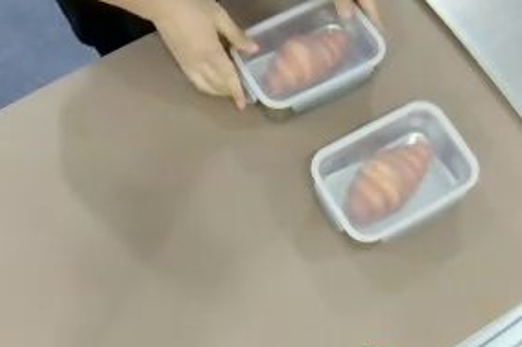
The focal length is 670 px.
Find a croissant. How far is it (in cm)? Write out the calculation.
Pixel: (305, 61)
Endpoints: (295, 38), (318, 82)
Span in pixels = √((318 − 295)² + (82 − 38)²) = 50 px
Actual span ≈ 6.8 cm
Depth = focal length × actual span / span in pixels = 670 × 6.8 / 50 = 91.1 cm
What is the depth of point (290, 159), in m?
0.868
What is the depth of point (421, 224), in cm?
80.7
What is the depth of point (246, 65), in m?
0.927
